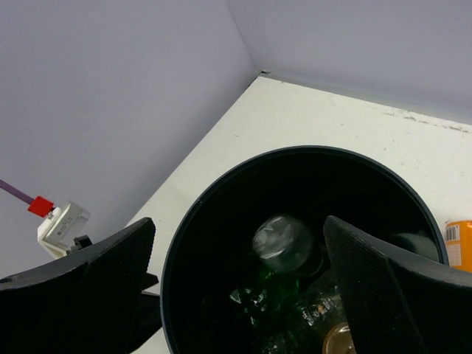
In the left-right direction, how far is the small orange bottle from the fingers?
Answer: 269 millimetres to the right
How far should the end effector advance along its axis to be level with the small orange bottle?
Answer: ~90 millimetres
